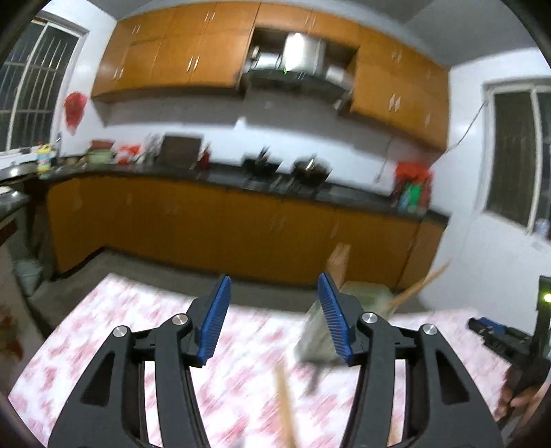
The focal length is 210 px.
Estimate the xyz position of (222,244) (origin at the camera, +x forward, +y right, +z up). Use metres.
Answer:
(1.507, -0.378, -0.151)

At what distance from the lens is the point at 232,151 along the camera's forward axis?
1.860m

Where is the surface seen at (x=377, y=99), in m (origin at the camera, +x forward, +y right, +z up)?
(1.402, 0.861, 1.039)

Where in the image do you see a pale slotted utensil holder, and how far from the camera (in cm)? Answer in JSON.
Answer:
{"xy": [315, 331], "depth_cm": 29.2}

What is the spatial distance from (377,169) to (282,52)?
1.434 m

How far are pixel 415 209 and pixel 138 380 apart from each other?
7.520 ft

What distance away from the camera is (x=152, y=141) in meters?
1.690

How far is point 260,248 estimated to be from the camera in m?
1.522

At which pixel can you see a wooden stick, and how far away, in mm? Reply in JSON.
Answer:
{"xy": [286, 403], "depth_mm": 242}

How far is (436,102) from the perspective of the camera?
1.373m

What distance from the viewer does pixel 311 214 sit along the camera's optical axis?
145.9 centimetres

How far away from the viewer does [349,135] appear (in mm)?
1846

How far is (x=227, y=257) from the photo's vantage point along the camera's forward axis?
1.541 metres

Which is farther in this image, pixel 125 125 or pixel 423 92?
pixel 125 125

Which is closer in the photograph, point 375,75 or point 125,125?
point 375,75

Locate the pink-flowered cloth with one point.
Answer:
(103,331)

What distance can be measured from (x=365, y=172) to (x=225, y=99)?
5.015 feet

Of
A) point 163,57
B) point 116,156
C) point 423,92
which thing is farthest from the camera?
point 116,156

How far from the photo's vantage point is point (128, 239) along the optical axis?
147.6 centimetres

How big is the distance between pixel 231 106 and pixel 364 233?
1.612 meters
